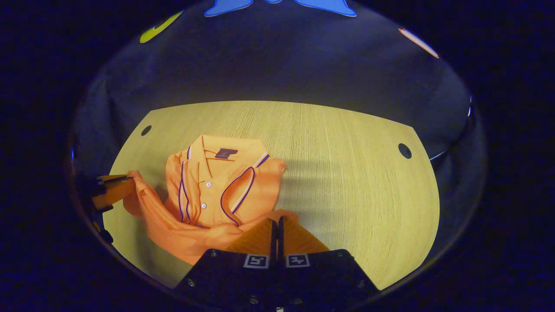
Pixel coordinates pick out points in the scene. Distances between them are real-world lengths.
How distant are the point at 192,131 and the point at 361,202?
1.438 feet

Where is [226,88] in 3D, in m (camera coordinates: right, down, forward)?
(-0.158, -0.248, 0.354)

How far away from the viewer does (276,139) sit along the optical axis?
30.3 cm

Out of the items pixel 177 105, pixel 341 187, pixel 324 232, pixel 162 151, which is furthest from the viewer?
pixel 177 105

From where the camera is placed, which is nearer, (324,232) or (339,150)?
(324,232)

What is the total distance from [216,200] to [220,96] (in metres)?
0.364

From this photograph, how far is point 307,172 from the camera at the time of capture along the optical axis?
250mm

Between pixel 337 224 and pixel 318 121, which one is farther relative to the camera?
pixel 318 121

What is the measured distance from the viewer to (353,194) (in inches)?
8.58

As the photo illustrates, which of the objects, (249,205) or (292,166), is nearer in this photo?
(249,205)

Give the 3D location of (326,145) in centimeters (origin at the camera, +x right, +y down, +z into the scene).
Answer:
(10.6, -3.4, 29.0)

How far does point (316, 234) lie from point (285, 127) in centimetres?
26.6

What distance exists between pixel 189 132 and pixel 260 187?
0.274 meters

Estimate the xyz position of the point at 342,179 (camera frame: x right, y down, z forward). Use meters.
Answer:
(0.120, 0.042, 0.239)

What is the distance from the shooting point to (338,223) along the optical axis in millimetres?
187

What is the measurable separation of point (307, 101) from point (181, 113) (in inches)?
16.84

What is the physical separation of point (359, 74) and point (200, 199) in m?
0.489

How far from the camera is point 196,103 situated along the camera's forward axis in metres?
0.401

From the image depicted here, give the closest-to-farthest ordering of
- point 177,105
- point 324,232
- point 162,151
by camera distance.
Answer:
point 324,232
point 162,151
point 177,105

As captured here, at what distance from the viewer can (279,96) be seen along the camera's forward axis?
375 mm

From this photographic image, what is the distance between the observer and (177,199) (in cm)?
19.4

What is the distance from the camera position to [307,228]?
0.186m

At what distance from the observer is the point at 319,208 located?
206 mm
